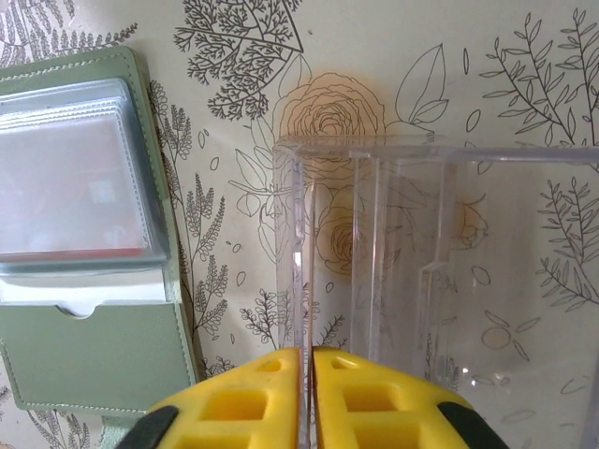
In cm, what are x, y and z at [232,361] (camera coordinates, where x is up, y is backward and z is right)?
(-6.2, -16.3, -3.1)

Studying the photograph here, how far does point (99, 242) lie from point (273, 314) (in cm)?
7.6

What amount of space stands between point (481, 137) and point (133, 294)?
151mm

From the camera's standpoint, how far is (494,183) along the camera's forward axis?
0.124 meters

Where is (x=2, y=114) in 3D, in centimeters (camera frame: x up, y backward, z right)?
(4.4, -14.3, -11.9)

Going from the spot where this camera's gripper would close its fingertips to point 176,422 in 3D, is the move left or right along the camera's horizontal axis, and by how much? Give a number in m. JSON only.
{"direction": "left", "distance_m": 0.022}

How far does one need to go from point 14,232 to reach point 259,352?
0.381 feet

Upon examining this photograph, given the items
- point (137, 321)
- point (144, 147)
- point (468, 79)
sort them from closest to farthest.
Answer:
point (468, 79), point (144, 147), point (137, 321)

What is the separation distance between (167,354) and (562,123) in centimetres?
17.6

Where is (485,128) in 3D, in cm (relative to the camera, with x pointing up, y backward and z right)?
(3.2, -12.0, 6.1)

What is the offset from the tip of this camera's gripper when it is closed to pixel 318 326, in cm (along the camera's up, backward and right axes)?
(-0.7, -5.8, 0.6)

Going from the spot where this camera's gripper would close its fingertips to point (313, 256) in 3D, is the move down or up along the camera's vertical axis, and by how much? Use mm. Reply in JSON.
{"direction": "up", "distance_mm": 23}

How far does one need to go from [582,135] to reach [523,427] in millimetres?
113

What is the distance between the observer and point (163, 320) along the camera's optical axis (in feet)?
0.518

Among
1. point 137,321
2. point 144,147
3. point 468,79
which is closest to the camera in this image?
point 468,79

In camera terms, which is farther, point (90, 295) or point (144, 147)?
point (90, 295)

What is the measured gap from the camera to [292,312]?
15.1cm

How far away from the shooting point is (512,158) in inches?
4.76

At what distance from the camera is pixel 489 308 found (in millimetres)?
135

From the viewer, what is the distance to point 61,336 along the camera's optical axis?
0.169 meters

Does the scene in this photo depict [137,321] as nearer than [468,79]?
No

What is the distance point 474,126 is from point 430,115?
15 mm

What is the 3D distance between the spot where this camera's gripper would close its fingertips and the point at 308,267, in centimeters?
5.4

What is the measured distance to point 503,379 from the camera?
14.0 centimetres

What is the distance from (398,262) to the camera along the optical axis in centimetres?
13.5

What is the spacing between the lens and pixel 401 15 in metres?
0.117

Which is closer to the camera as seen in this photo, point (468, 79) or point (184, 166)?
point (468, 79)
